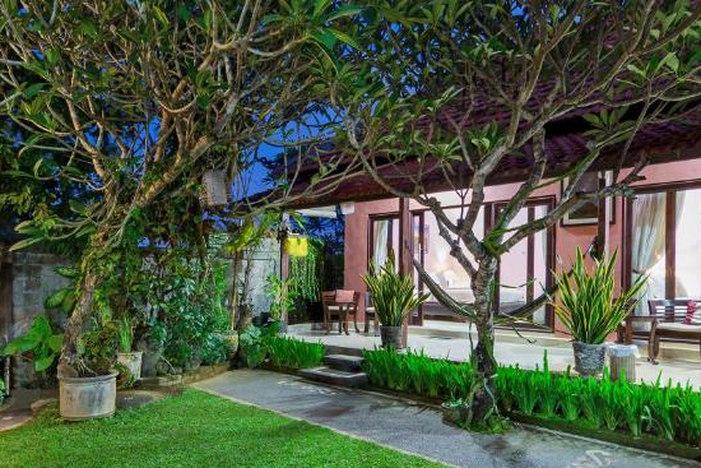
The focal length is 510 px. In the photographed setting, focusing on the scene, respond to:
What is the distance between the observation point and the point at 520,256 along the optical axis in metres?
10.3

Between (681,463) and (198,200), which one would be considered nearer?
(681,463)

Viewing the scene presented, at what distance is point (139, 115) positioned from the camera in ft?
13.8

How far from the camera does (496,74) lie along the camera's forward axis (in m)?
3.79

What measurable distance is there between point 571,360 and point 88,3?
5579 mm

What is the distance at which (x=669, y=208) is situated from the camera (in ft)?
24.1

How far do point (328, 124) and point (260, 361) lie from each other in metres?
3.33

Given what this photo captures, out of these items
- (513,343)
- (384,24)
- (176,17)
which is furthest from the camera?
(513,343)

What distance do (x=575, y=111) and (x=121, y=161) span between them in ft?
11.9

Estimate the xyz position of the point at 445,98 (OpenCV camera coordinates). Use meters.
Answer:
(0.61, -0.91, 3.63)

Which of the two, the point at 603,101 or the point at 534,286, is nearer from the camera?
the point at 603,101

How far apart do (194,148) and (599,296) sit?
3535mm

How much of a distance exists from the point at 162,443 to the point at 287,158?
421 centimetres

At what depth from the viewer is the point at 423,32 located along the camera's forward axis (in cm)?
361

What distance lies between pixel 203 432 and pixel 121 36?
2.74 meters

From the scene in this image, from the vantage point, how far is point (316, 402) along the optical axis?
4.65 metres

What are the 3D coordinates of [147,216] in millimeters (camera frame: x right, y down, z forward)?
(-2056, -174, 4869)

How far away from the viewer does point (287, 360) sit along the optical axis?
602cm

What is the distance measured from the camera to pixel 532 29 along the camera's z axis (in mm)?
3556

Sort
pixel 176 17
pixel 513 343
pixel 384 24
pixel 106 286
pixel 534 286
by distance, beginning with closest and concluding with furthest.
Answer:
pixel 176 17 → pixel 384 24 → pixel 106 286 → pixel 513 343 → pixel 534 286

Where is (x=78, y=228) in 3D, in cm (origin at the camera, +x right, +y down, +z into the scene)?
(-244, -4, 426)

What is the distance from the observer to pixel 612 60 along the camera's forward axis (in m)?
3.45

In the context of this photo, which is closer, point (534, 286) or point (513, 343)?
point (513, 343)
